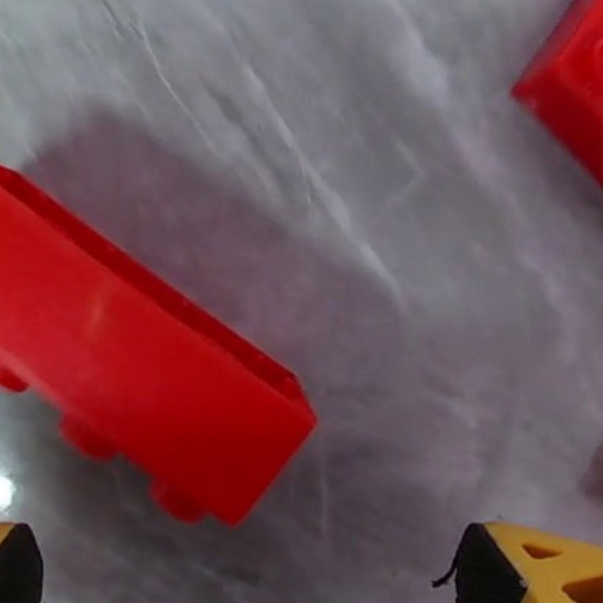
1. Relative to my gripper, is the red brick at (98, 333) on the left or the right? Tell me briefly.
I'm going with left.
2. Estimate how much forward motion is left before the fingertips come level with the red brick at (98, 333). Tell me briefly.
Estimated 0.3 inches.
